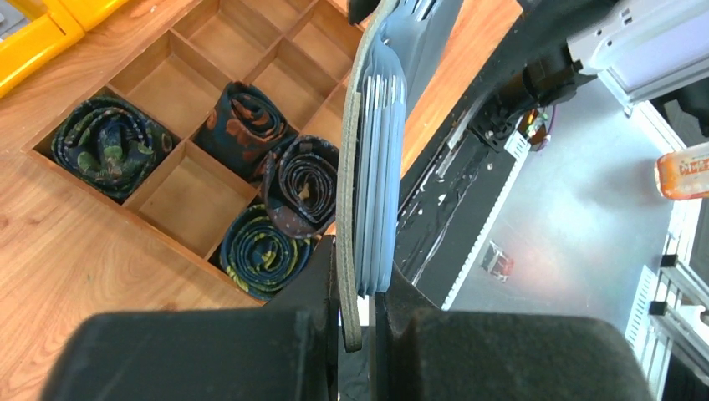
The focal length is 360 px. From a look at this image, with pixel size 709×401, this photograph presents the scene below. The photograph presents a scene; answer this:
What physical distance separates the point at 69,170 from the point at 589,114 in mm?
817

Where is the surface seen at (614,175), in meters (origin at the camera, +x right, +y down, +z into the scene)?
(0.495, -0.057, 0.698)

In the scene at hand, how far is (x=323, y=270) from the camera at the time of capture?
0.355 ft

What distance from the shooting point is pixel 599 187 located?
67.1 cm

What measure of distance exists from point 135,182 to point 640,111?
95.5cm

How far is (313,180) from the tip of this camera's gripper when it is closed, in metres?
0.264

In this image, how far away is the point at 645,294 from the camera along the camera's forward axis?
66.6 centimetres

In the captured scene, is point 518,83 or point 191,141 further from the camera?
point 518,83

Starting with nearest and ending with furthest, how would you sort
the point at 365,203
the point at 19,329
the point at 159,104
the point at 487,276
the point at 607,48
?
the point at 365,203
the point at 19,329
the point at 159,104
the point at 607,48
the point at 487,276

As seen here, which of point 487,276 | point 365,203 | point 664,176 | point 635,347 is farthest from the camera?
point 664,176

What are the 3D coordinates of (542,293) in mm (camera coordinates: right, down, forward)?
(282, 139, 558)

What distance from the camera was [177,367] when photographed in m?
0.031

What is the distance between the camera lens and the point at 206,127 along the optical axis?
35.1cm

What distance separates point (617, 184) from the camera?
0.697 m

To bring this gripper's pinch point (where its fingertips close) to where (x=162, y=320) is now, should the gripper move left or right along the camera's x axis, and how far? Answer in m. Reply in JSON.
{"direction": "left", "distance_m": 0.018}

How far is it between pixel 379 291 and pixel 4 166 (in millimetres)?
403

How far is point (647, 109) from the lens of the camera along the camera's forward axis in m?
0.798

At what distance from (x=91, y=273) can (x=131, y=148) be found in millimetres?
130

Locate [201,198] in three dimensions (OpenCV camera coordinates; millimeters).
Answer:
(-168, -6, 381)

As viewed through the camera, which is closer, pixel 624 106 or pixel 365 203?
pixel 365 203

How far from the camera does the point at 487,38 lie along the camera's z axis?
62.3cm

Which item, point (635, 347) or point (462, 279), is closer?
point (462, 279)

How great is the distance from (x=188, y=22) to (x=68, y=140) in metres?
0.180

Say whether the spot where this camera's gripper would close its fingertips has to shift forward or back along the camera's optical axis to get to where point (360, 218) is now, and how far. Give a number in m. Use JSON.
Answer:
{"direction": "back", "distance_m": 0.068}

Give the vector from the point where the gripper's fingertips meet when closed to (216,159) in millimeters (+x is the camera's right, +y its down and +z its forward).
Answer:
(-143, -63, 209)

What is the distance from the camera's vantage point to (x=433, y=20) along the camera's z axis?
0.320 feet

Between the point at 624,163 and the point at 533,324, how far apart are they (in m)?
0.863
